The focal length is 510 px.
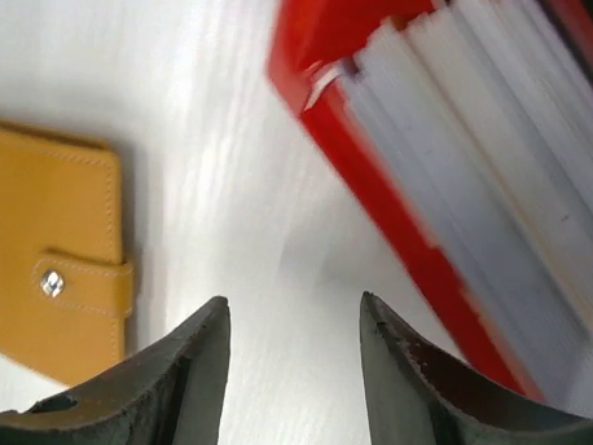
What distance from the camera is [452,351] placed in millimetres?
155

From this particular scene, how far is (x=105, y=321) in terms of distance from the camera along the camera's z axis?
0.192 meters

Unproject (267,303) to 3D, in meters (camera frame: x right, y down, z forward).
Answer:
(-0.010, 0.029, 0.180)

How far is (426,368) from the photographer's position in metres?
0.091

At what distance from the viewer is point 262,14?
0.497 feet

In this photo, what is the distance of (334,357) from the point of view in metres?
0.174

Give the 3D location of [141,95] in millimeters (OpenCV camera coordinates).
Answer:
(-53, -44, 176)

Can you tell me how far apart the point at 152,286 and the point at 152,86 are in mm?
76

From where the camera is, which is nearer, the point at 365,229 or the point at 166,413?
the point at 166,413

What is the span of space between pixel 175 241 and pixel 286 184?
52 mm

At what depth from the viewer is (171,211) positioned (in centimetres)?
18.5

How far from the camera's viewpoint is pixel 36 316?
208 millimetres

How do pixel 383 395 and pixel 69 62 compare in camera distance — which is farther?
pixel 69 62

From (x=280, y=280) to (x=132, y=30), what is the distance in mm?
97

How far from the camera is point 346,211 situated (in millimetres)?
158

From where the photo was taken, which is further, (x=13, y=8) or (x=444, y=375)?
(x=13, y=8)

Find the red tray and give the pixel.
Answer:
[341,1]

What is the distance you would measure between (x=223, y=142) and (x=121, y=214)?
0.046 m
